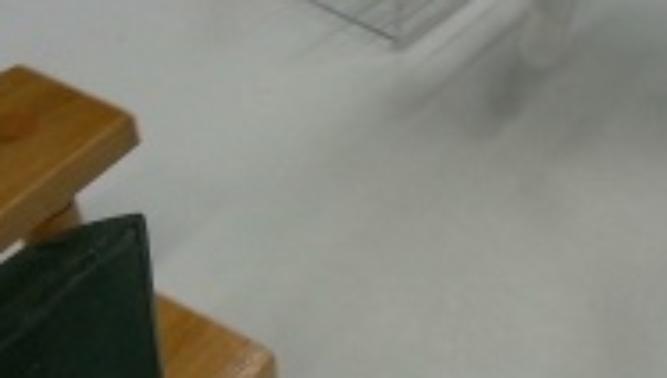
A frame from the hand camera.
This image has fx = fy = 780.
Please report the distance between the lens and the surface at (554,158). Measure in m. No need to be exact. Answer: About 0.30 metres
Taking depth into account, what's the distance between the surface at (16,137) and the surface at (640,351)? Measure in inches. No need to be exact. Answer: About 7 inches
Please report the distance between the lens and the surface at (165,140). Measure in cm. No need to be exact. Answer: About 31 centimetres
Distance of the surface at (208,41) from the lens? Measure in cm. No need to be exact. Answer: About 36 centimetres
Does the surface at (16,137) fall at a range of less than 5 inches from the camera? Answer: No
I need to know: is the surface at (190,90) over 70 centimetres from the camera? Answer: No
